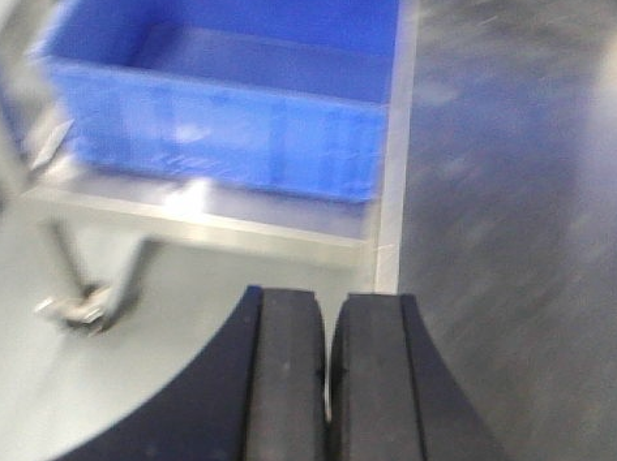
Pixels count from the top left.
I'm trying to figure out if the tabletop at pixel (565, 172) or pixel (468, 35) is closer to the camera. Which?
the tabletop at pixel (565, 172)
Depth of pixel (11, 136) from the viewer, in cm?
~76.1 centimetres
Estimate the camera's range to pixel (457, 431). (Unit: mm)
~84 millimetres
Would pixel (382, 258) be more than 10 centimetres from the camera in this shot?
yes
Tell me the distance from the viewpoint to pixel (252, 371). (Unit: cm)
~9.5 centimetres
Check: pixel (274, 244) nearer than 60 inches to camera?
yes
